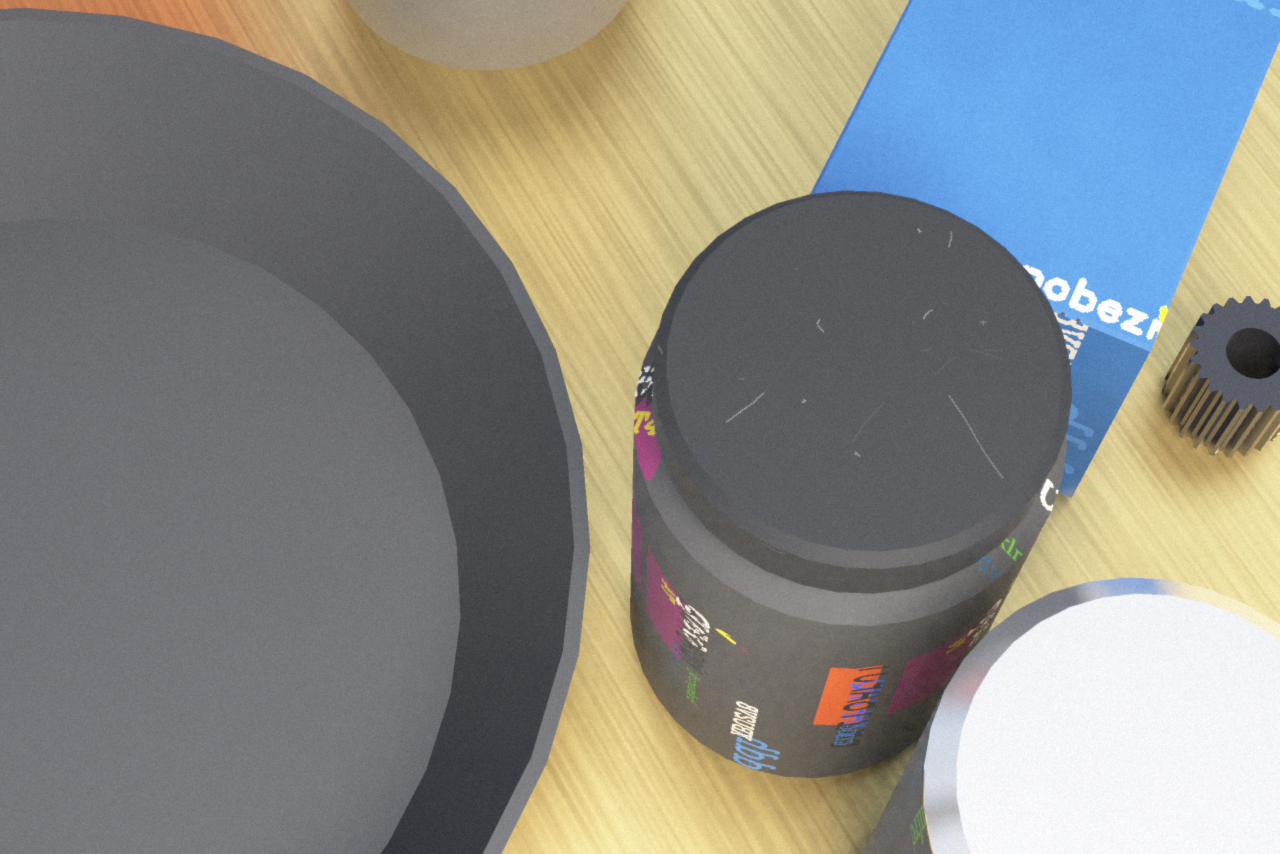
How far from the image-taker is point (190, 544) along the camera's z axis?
1.393 feet

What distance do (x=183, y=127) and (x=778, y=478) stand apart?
0.191 meters

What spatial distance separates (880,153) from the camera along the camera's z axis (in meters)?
0.386

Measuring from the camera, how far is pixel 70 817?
15.79 inches

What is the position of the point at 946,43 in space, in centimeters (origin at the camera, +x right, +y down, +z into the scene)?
(5.9, -7.4, 39.6)

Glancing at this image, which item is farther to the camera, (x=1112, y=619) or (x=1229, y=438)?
(x=1229, y=438)

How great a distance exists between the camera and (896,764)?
0.411m

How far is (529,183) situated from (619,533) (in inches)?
3.45

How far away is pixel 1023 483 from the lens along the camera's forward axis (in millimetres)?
307

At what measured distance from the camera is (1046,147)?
15.24 inches

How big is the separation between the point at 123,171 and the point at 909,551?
8.80 inches

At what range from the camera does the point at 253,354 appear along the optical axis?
1.452 ft

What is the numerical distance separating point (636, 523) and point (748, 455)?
0.170 feet

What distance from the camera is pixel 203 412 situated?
437 millimetres

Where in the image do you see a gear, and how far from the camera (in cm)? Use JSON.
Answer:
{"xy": [1218, 389], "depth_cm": 42.0}

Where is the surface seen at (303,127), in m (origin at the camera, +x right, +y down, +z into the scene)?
(-0.070, -0.062, 0.427)

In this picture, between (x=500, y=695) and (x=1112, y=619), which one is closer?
(x=1112, y=619)

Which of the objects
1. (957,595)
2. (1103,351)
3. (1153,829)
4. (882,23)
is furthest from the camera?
(882,23)
